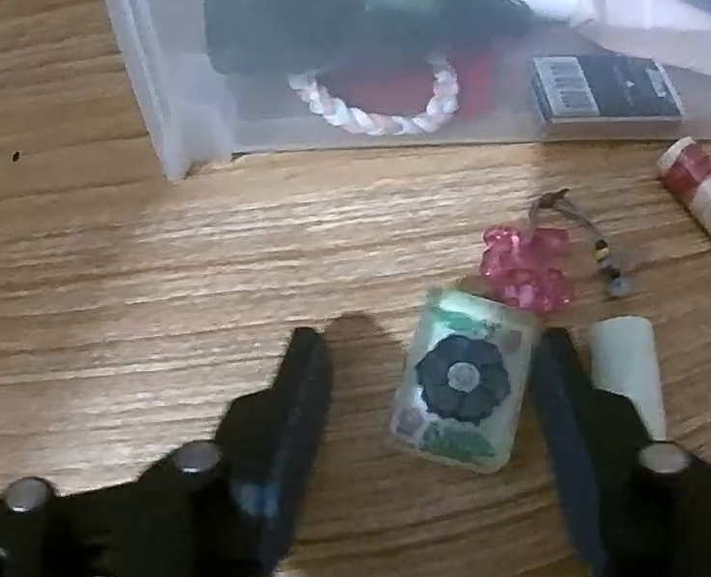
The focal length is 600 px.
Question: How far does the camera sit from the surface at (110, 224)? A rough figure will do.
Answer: Relative to the camera, the surface at (110, 224) sits at a depth of 15 cm.

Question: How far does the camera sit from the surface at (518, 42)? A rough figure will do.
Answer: In this image, the depth of the surface at (518, 42) is roughly 12 cm.

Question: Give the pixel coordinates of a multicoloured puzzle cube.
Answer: I don't see a multicoloured puzzle cube.

